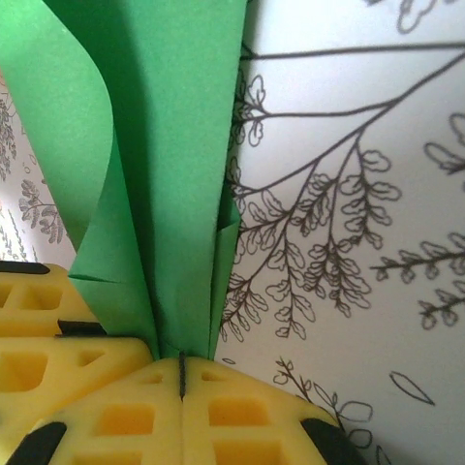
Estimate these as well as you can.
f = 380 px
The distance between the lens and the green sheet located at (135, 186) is 2.9 inches.
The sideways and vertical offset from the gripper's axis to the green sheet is 0.4 inches to the left and 1.9 inches up.
